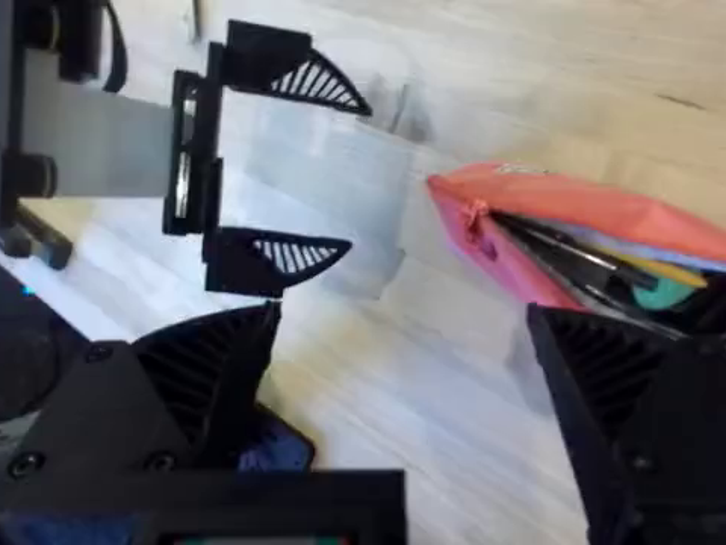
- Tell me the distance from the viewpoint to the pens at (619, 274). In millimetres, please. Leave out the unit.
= 351
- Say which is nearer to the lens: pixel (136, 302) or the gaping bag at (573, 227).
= gaping bag at (573, 227)
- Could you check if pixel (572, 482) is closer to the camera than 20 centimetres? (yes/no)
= No
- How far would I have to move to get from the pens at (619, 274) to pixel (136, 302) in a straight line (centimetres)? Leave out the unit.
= 52.8
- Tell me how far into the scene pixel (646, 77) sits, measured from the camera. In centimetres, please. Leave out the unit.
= 38.1
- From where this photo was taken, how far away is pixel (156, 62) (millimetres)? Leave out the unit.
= 662
